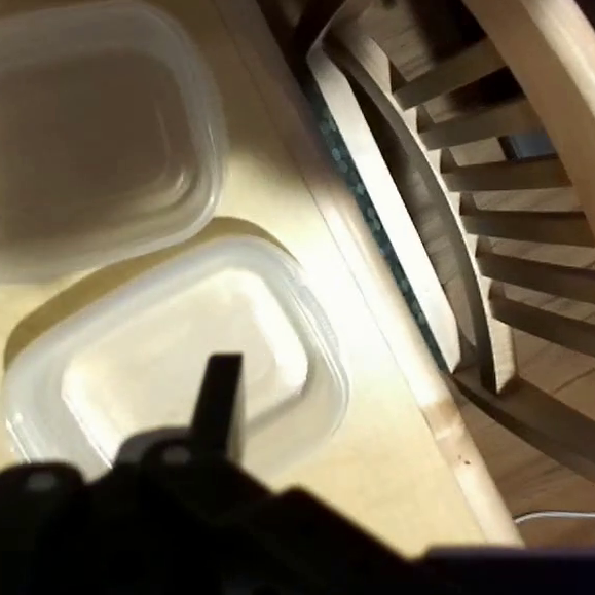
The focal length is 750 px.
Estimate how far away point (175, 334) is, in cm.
54.8
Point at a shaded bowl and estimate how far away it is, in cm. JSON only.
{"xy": [47, 147], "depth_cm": 51.7}
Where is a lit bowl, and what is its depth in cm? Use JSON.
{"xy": [148, 358], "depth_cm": 55.1}
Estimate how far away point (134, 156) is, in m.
0.52
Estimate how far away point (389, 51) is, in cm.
125.5
